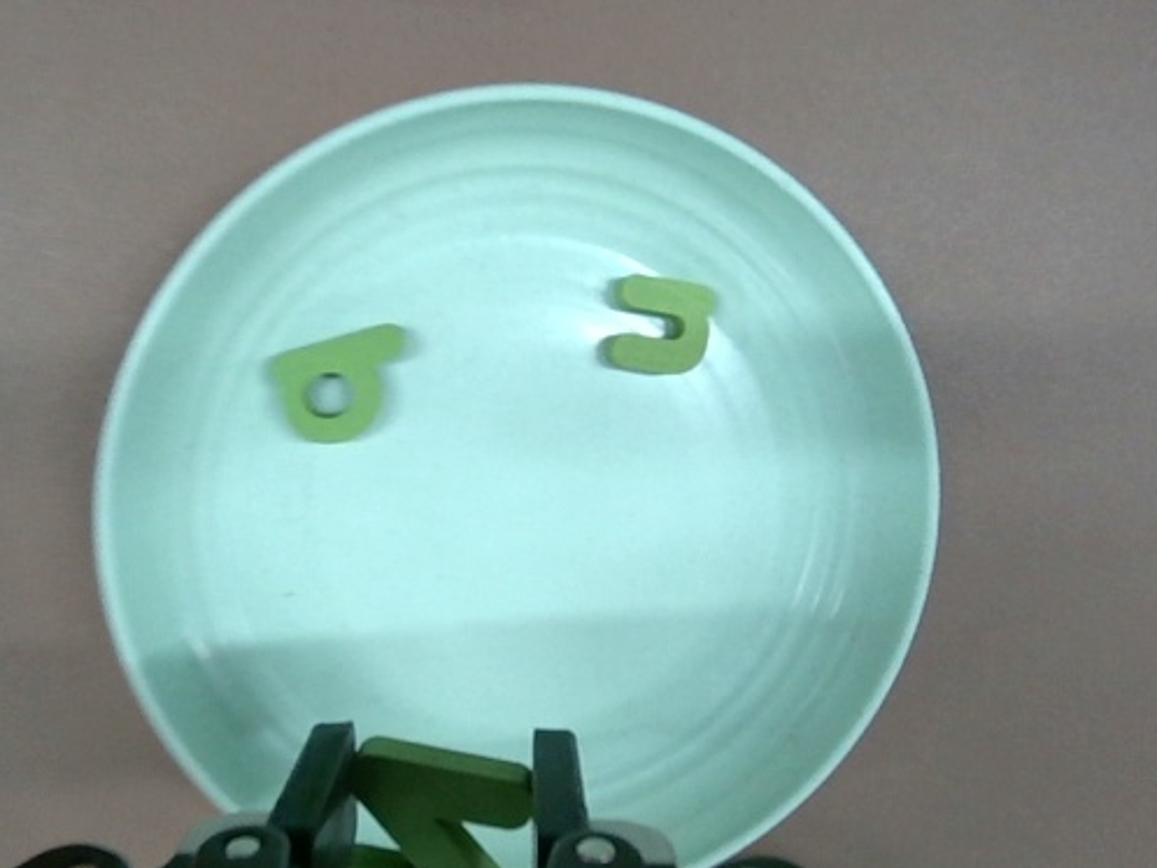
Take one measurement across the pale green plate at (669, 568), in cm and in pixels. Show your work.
Actual size: about 19.8 cm
Edges: (111, 406), (934, 522)
Apparent size = sqrt((934 - 111)^2 + (522 - 406)^2) = 831 px
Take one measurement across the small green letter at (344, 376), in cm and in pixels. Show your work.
Actual size: about 2.4 cm
Edges: (333, 338), (360, 432)
Apparent size = sqrt((360 - 333)^2 + (432 - 338)^2) = 98 px
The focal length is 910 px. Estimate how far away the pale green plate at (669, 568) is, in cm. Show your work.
Depth = focal length * actual size / apparent size = 910 * 19.8 / 831 = 21.7 cm
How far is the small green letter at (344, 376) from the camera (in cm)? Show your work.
Depth = focal length * actual size / apparent size = 910 * 2.4 / 98 = 22.3 cm
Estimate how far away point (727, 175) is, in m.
0.21
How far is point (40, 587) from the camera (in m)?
0.23
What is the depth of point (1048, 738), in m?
0.27
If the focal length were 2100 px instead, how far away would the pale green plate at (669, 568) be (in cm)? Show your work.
Depth = focal length * actual size / apparent size = 2100 * 19.8 / 831 = 50.0 cm
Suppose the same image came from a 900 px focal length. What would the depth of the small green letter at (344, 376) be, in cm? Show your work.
Depth = focal length * actual size / apparent size = 900 * 2.4 / 98 = 22.0 cm
